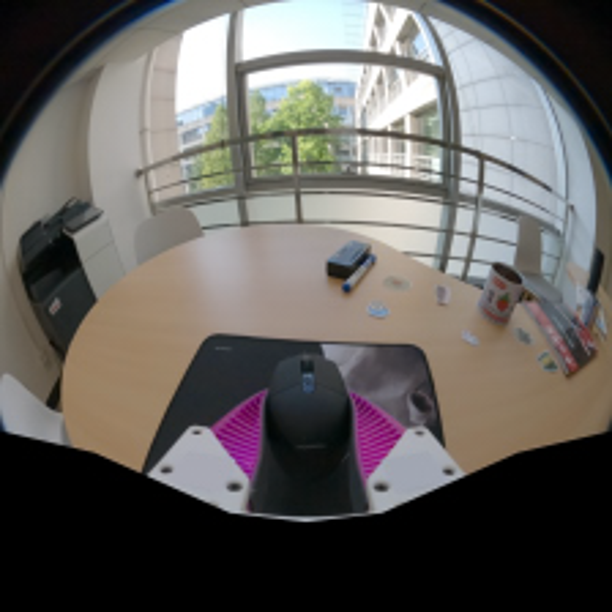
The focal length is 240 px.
lens-to-point (408, 476) distance:
6.4 centimeters
point (452, 148) or point (438, 192) farther away:
Point (438, 192)
point (394, 137) z distance from camera:
114.2 centimeters
